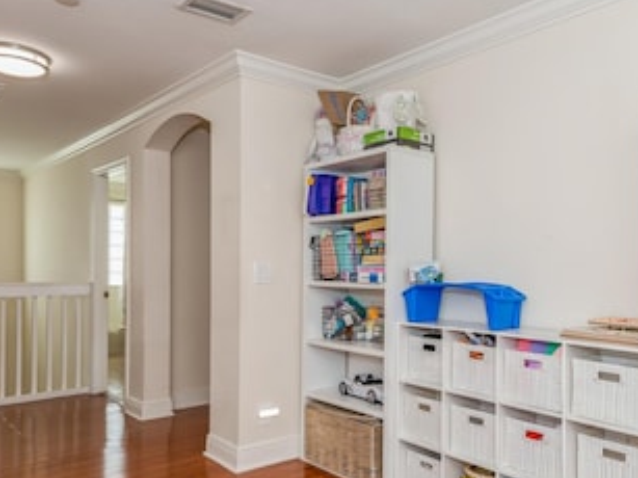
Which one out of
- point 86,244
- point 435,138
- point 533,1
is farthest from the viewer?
point 86,244

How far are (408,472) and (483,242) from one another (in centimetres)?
123

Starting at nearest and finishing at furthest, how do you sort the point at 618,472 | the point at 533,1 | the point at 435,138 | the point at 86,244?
the point at 618,472
the point at 533,1
the point at 435,138
the point at 86,244

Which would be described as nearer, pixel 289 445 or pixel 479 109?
pixel 479 109

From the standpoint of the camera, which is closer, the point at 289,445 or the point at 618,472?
the point at 618,472

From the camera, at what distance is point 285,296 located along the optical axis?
3.68 m

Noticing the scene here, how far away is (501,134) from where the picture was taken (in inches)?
117

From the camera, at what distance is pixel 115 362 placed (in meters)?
7.47

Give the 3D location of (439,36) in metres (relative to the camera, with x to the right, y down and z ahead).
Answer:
(0.63, -1.05, 3.16)

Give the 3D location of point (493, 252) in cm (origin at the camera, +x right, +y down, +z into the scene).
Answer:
(87, 7, 296)

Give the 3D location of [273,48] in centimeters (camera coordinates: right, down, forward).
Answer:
(-25, -105, 336)

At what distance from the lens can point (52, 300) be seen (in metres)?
5.39

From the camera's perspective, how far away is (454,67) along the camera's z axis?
323cm

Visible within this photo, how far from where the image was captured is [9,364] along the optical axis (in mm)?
7082

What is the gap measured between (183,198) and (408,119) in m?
2.40

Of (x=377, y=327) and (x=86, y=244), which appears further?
(x=86, y=244)

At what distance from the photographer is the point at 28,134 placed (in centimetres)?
561

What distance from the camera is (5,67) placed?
342 cm

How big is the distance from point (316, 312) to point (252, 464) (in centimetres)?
97

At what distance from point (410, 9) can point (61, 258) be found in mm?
5053

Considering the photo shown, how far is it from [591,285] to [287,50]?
2.02 meters

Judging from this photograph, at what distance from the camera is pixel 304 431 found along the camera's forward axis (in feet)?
11.8

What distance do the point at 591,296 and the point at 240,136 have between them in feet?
6.79
